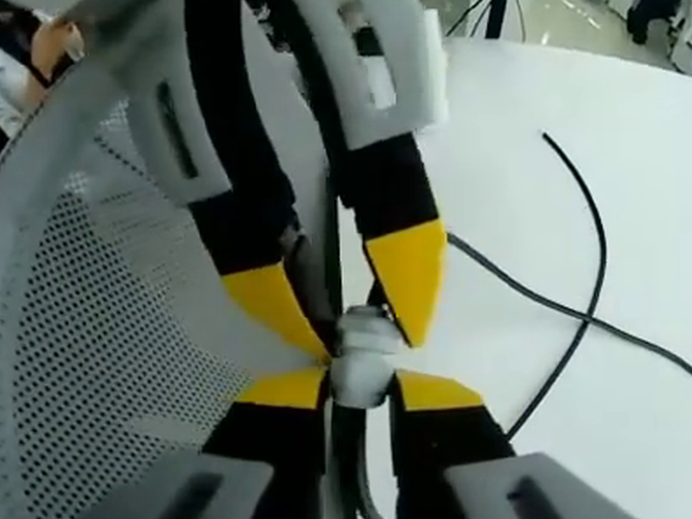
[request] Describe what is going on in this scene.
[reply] Two grippers with black and yellow fingers meet around a small whitish fitting above a white table. Black cables lie on the table to the right, and a grey perforated surface curves along the left. Part of a person can be seen at the upper left edge.
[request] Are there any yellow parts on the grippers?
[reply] Yes, the fingertips.
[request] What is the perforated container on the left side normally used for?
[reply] It is normally used for holding or storing loose items.
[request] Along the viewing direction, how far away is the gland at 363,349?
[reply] 0.108 m
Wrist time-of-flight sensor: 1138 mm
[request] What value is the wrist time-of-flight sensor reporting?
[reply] 1138 mm
